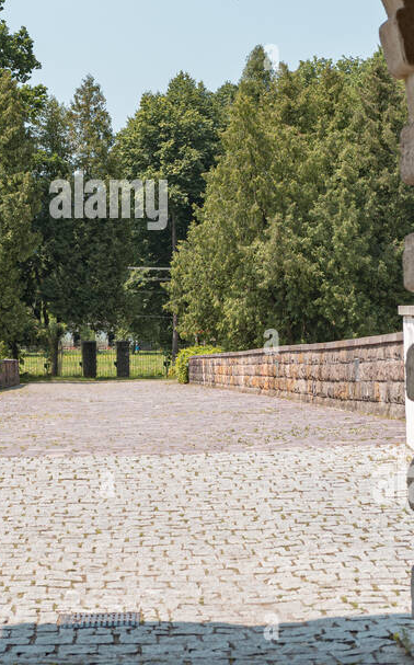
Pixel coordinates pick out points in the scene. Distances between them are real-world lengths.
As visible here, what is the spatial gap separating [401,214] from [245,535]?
24934 millimetres

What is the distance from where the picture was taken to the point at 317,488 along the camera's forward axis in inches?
401

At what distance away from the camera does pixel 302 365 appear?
20.9 meters

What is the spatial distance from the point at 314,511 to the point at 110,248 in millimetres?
34318

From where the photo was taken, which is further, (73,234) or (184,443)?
(73,234)

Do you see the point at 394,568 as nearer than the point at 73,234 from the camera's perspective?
Yes

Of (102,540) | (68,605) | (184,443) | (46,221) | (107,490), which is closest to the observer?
(68,605)

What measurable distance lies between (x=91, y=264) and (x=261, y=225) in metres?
9.63

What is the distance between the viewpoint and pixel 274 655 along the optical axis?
536cm

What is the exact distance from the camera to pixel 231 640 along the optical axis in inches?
221

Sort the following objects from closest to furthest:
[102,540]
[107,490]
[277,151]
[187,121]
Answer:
[102,540]
[107,490]
[277,151]
[187,121]

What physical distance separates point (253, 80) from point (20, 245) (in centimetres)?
1490

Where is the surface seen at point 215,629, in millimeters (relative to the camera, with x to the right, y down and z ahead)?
(32, 1337, 5809)

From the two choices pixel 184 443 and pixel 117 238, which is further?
pixel 117 238

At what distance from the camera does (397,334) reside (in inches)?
614

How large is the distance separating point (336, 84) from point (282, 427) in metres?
22.7

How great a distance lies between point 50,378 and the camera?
40.7m

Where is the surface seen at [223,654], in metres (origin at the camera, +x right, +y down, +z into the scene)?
(0.07, 1.35, 5.40)

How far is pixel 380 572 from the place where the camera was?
6.96 meters

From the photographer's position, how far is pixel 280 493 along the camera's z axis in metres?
9.99

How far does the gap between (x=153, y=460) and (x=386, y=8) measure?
25.3 feet

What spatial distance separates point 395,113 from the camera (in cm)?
3259

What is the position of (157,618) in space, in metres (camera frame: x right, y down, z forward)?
(-0.24, 1.34, 6.00)
